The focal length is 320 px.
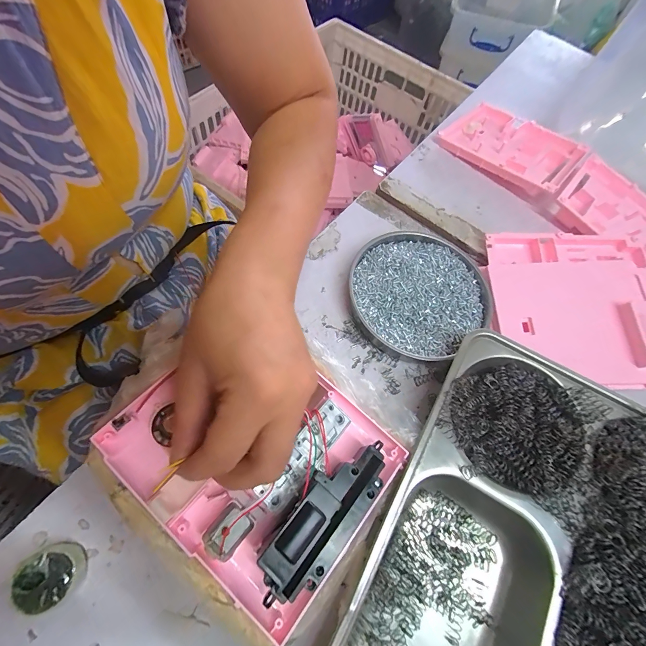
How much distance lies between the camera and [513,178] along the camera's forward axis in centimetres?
37.7

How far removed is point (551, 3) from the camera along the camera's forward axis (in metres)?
1.197

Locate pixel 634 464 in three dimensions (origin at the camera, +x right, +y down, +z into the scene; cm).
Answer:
(20.3, 9.2, 20.9)

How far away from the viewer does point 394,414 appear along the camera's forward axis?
238 millimetres

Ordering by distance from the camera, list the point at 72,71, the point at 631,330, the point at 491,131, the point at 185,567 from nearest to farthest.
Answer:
the point at 72,71 → the point at 185,567 → the point at 631,330 → the point at 491,131

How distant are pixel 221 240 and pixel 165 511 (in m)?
0.292

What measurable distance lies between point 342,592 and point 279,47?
40.2cm

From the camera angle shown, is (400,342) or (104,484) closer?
(104,484)

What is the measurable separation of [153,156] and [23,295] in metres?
0.113

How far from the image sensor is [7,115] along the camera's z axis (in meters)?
0.140

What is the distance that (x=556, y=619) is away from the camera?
19.1 cm

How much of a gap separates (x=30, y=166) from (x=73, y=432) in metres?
0.232

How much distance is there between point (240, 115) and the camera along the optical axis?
29.8cm

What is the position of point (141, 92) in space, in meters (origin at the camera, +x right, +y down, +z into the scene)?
(-0.102, -0.129, 0.180)

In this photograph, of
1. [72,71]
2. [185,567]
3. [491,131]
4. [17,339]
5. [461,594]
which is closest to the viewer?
[72,71]

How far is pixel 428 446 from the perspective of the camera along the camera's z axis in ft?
0.749

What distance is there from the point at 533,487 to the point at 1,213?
34.7 cm

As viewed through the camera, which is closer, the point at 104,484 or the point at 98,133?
the point at 98,133

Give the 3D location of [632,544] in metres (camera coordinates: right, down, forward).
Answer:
(0.186, 0.133, 0.192)

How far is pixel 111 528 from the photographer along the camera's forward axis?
0.217 m

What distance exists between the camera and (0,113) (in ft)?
0.454

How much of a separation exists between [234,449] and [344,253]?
232 mm

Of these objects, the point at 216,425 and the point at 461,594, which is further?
the point at 461,594
